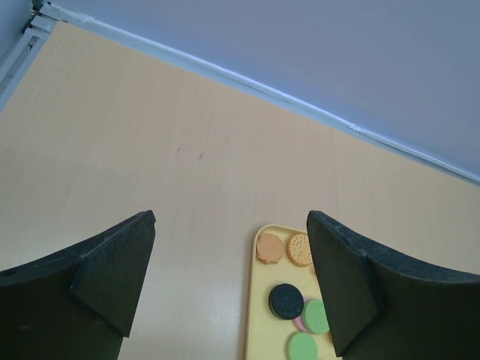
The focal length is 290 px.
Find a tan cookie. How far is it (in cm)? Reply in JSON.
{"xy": [298, 253], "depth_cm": 42.8}
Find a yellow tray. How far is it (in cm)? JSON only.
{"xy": [268, 333], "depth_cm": 37.5}
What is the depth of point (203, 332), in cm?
34.7
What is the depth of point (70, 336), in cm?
7.8
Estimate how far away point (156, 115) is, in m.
0.442
